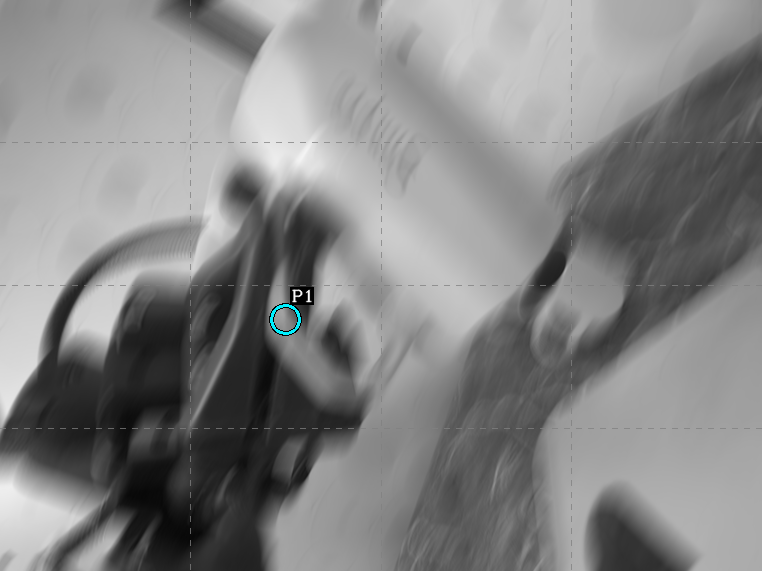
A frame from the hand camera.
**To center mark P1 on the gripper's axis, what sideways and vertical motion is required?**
Left 4.5 cm, up 2.3 cm

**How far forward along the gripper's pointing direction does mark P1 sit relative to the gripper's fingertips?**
About 4.8 cm

